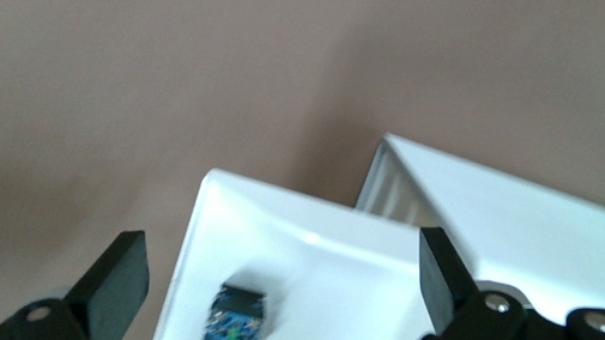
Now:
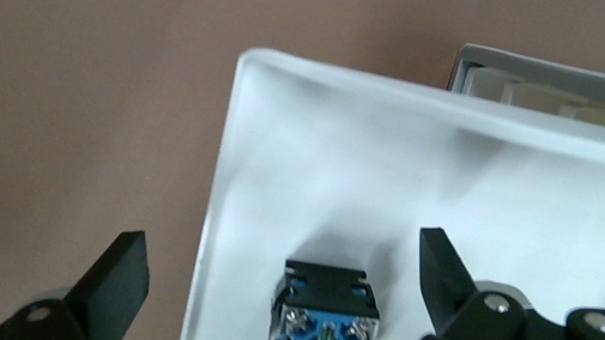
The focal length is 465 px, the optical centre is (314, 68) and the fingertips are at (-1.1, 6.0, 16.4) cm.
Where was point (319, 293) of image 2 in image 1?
[236, 303]
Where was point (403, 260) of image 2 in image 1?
[286, 291]
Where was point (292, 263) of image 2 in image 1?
[225, 285]
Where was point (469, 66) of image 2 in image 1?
[383, 151]
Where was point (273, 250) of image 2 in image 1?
[215, 278]
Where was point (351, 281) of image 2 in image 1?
[254, 299]
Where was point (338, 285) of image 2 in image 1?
[247, 300]
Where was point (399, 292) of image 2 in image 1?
[282, 309]
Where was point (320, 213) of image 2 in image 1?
[244, 260]
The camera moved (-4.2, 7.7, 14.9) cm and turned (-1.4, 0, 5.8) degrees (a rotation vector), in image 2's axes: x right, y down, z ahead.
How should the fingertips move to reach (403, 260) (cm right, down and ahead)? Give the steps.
Same point in image 1: (286, 291)
Lens distortion: small
Without the rotation = (286, 291) rotated by (1.4, 0, -5.8) degrees = (308, 279)
Parallax in x = 308 - 403 = -95 px
Pixels from centre = 308 - 314 = -6 px
Depth = (focal length * move right - pixels from centre * move ahead) / parallax = (465 * (-4.2) - (-6) * 14.9) / (-95) = (-1953 - (-89.4)) / (-95) = -1863.6 / (-95) = 19.6 cm
Right of the camera = (x - centre x) * depth / focal length = (403 - 314) * 19.6 / 465 = 3.8 cm
Down from the camera = (y - centre y) * depth / focal length = (260 - 68) * 19.6 / 465 = 8.1 cm
Offset = (right, down, depth) - fingertips = (3.8, 8.1, 19.6) - (-1.1, 6.0, 16.4) = (4.9, 2.1, 3.2) cm
Between the fingers? no
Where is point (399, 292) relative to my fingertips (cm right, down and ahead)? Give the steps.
Same point in image 1: (282, 309)
Lens distortion: small
Without the rotation = (282, 309) rotated by (1.4, 0, -5.8) degrees = (306, 297)
Parallax in x = 306 - 399 = -93 px
Pixels from centre = 306 - 314 = -8 px
Depth = (focal length * move right - pixels from centre * move ahead) / parallax = (465 * (-4.2) - (-8) * 14.9) / (-93) = (-1953 - (-119.2)) / (-93) = -1833.8 / (-93) = 19.7 cm
Right of the camera = (x - centre x) * depth / focal length = (399 - 314) * 19.7 / 465 = 3.6 cm
Down from the camera = (y - centre y) * depth / focal length = (292 - 68) * 19.7 / 465 = 9.5 cm
Offset = (right, down, depth) - fingertips = (3.6, 9.5, 19.7) - (-1.1, 6.0, 16.4) = (4.7, 3.5, 3.3) cm
Between the fingers? no
